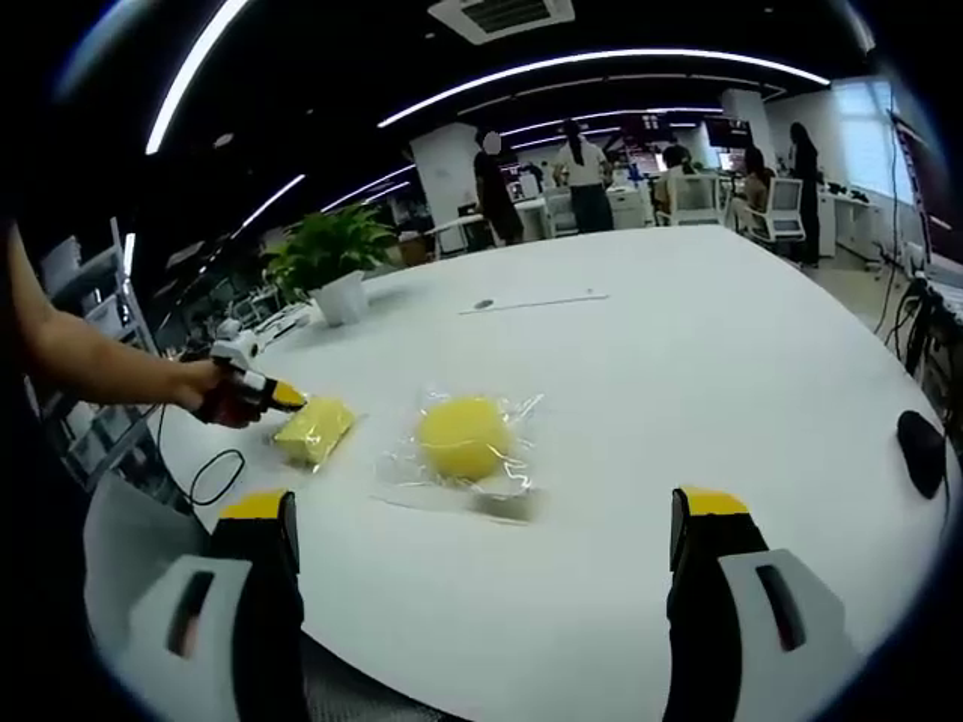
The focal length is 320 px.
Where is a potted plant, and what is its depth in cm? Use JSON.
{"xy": [334, 253], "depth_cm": 73.5}
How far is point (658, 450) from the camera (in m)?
0.224
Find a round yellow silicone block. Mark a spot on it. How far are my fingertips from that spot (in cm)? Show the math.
Where the fingertips would meet: at (510, 486), depth: about 12.8 cm
Round yellow silicone block: at (464, 435), depth: about 25.5 cm
Forward = object depth - fingertip depth = 25.5 - 12.8 = 12.7 cm
Right of the fingertips: about -2.8 cm
Down from the fingertips: about 0.9 cm
Distance = sqrt(forward^2 + right^2 + down^2) = sqrt(12.7^2 + (-2.8)^2 + 0.9^2) = 13.0 cm
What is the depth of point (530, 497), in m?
0.228
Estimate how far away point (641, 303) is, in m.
0.454
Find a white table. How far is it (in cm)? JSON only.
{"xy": [677, 361], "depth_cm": 30.9}
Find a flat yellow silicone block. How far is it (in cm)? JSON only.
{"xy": [316, 429], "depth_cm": 34.3}
